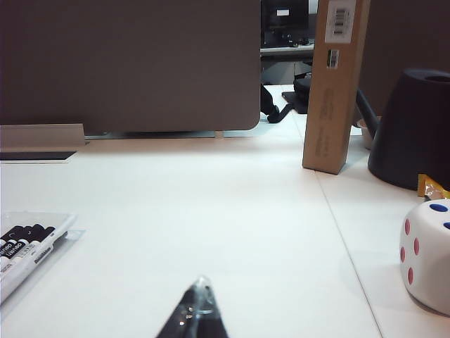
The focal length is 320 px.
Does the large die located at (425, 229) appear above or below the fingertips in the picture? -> above
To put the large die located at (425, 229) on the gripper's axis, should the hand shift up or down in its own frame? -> down
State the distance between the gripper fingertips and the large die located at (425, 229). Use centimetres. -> 26.4
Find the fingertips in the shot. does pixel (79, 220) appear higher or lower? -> higher
